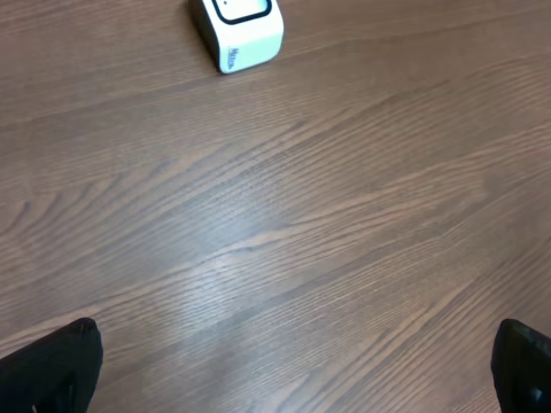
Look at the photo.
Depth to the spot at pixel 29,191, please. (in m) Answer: 0.40
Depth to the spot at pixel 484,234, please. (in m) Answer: 0.51
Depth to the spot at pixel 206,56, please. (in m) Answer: 0.49
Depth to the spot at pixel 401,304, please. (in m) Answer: 0.46
